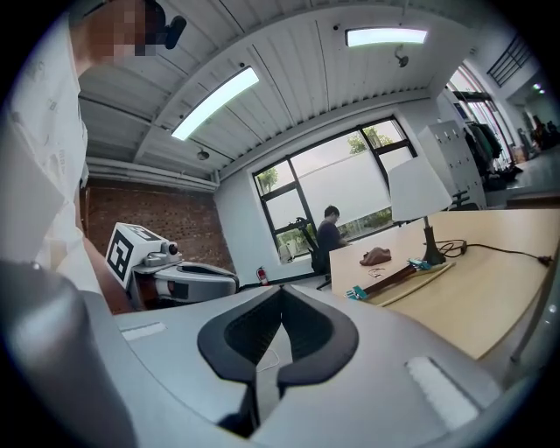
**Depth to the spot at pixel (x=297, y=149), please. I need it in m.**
About 2.591 m.

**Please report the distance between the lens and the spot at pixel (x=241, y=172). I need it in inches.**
I'd estimate 111.9 in.

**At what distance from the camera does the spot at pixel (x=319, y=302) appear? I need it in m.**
About 0.078 m from the camera.

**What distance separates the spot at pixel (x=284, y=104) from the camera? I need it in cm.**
It's roughly 168.0 cm from the lens.

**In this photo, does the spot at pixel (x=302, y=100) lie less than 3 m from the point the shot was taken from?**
Yes.

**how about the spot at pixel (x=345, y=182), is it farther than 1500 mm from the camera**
Yes.

